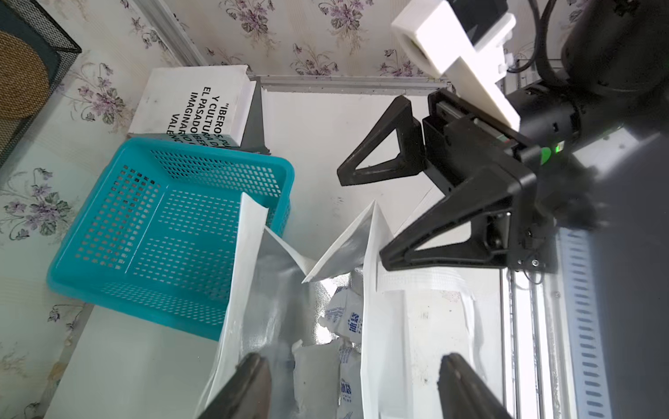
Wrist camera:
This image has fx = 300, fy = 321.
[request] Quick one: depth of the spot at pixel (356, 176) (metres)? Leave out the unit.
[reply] 0.243
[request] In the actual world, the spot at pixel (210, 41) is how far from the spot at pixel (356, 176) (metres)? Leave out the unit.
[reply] 0.695
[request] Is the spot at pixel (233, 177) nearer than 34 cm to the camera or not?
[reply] No
